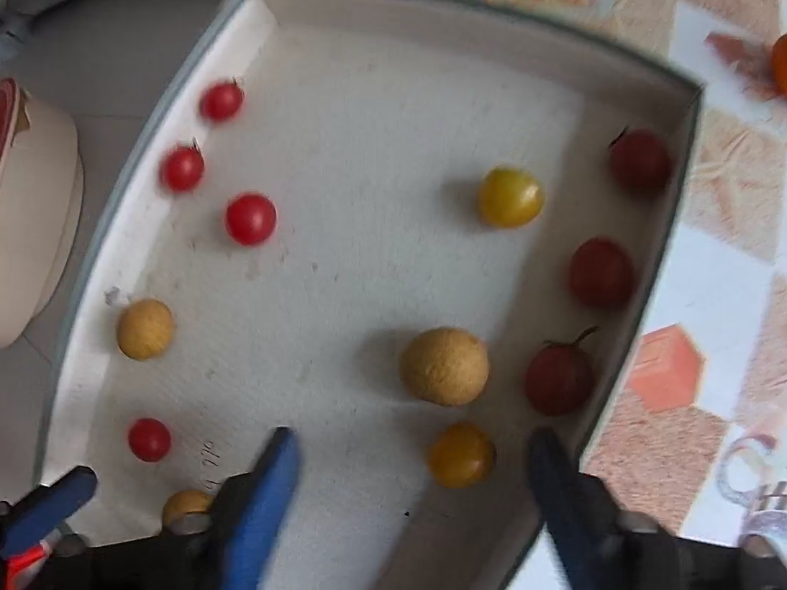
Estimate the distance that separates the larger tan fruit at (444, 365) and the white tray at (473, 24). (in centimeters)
13.4 centimetres

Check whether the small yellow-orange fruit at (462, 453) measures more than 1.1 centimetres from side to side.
Yes

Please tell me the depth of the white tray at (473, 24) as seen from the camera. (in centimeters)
14.7 centimetres

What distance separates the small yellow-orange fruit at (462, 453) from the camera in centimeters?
14.1 centimetres

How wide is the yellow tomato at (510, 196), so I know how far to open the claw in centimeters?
2.3 centimetres

